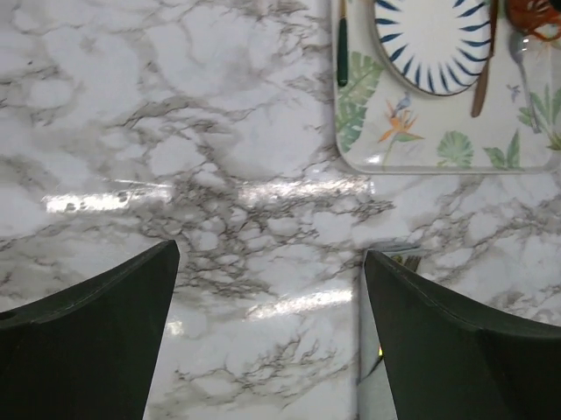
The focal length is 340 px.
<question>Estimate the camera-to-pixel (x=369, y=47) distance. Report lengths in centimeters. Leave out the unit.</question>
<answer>44.3</answer>
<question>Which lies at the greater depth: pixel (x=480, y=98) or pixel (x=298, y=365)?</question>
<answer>pixel (x=480, y=98)</answer>
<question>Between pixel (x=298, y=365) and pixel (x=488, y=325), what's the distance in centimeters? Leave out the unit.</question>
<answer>39.1</answer>
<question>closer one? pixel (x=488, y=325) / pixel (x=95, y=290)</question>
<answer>pixel (x=488, y=325)</answer>
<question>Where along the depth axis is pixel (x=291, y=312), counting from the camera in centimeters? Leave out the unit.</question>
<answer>41.8</answer>
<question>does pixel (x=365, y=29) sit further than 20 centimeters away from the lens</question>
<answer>Yes</answer>
